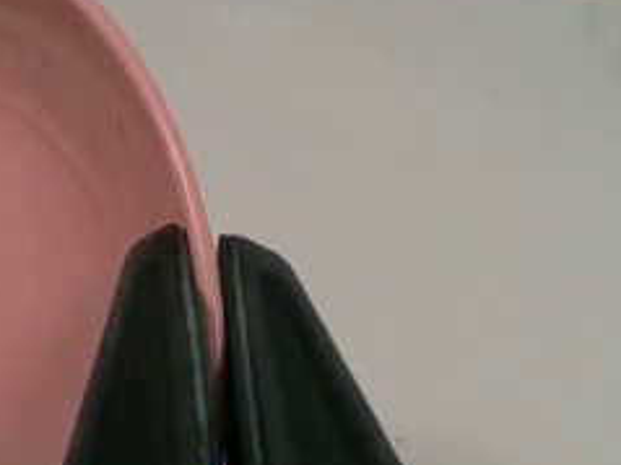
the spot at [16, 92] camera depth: 15 cm
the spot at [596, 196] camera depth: 52 cm
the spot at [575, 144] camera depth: 55 cm
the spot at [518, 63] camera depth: 60 cm
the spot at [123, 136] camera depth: 14 cm
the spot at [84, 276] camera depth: 14 cm
